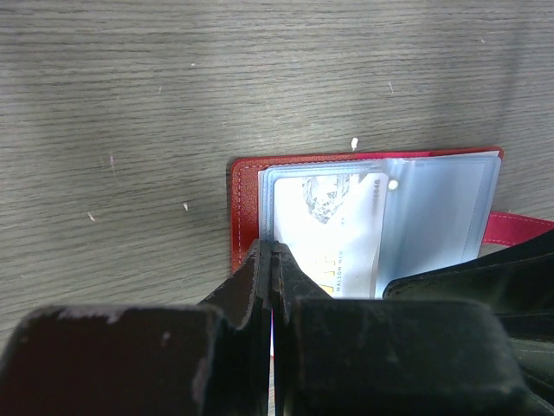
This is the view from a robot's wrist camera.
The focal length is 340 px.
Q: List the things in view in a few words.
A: Card holder, plastic sleeves, white card, black gripper, wooden surface
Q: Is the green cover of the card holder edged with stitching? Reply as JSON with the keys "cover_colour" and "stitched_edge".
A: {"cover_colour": "red", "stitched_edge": true}
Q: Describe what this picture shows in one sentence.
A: A black gripper is over an open card holder with clear plastic sleeves and a card inside, lying on a wood-grain surface.
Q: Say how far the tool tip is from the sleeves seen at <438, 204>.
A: approx 98 mm
